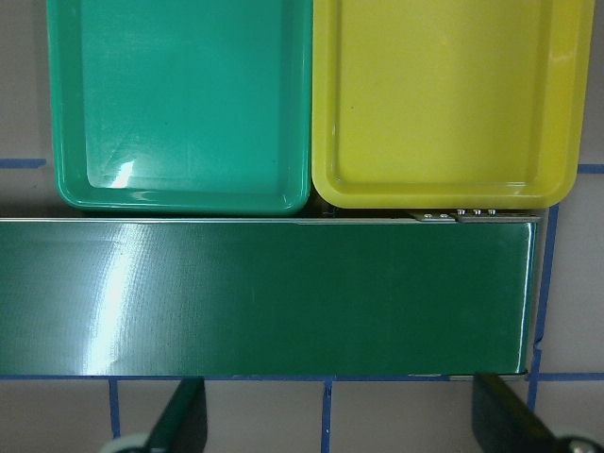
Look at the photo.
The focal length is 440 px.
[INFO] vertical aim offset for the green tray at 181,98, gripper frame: Up 15.5 cm.
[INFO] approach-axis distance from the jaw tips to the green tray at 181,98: 30.1 cm.
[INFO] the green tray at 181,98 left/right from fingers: Left 13.6 cm.
